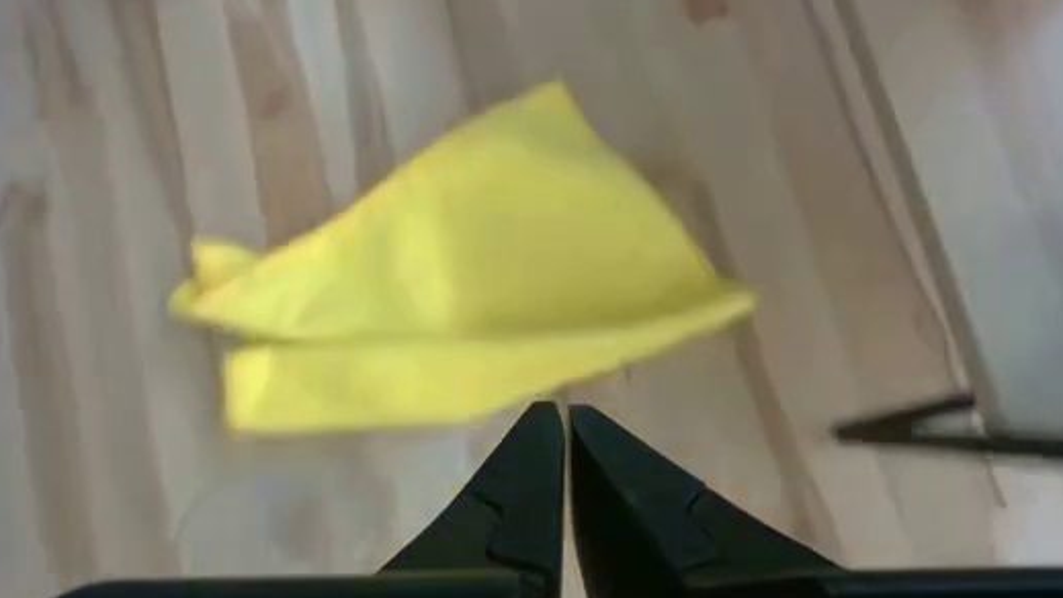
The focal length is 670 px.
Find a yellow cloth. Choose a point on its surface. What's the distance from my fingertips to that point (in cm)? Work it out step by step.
Where the fingertips would meet: pixel (581, 431), depth: about 10.9 cm
Yellow cloth: pixel (511, 271), depth: about 38.0 cm
Forward = object depth - fingertip depth = 38.0 - 10.9 = 27.1 cm
Right of the fingertips: about -1.3 cm
Down from the fingertips: about -4.5 cm
Straight-line distance = sqrt(forward^2 + right^2 + down^2) = sqrt(27.1^2 + (-1.3)^2 + (-4.5)^2) = 27.5 cm
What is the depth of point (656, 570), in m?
0.06
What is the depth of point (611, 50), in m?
0.41
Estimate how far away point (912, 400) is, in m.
0.37
